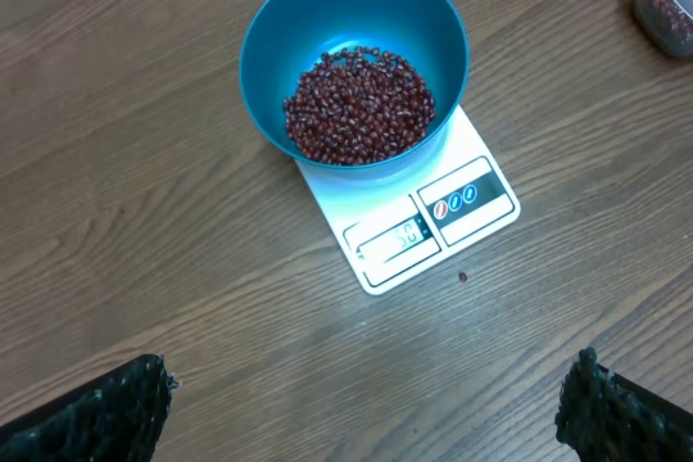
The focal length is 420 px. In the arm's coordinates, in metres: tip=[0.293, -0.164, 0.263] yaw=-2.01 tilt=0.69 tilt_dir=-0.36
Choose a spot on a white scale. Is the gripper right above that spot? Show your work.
White scale: at (412, 213)
Going straight down, the gripper lands at: (391, 343)
Offset right in the picture ≈ 0.020 m
Offset up in the picture ≈ 0.109 m
Picture right, in the arm's axes = (cos(yaw), sin(yaw)) = (cos(-2.01), sin(-2.01)) = (-0.425, -0.905)
Picture up, in the arm's axes = (-sin(yaw), cos(yaw)) = (0.905, -0.425)
Move = offset right × picture right + offset up × picture up = 0.020 × (-0.425, -0.905) + 0.109 × (0.905, -0.425) = (0.090, -0.064) m
Goal = tip + move = (0.293, -0.164) + (0.090, -0.064) = (0.383, -0.228) m
Distance to move = √(0.090² + (-0.064)²) = 0.110 m
Lined up (within 0.02 m)? 0.110 ≥ 0.02, so no
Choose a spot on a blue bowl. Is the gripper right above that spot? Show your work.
Blue bowl: at (300, 27)
Going straight down, the gripper lands at: (391, 343)
Offset right in the picture ≈ -0.073 m
Offset up in the picture ≈ 0.259 m
Picture right, in the arm's axes = (cos(yaw), sin(yaw)) = (cos(-2.01), sin(-2.01)) = (-0.425, -0.905)
Picture up, in the arm's axes = (-sin(yaw), cos(yaw)) = (0.905, -0.425)
Move = offset right × picture right + offset up × picture up = -0.073 × (-0.425, -0.905) + 0.259 × (0.905, -0.425) = (0.265, -0.044) m
Goal = tip + move = (0.293, -0.164) + (0.265, -0.044) = (0.558, -0.208) m
Distance to move = √(0.265² + (-0.044)²) = 0.269 m
Lined up (within 0.02 m)? 0.269 ≥ 0.02, so no
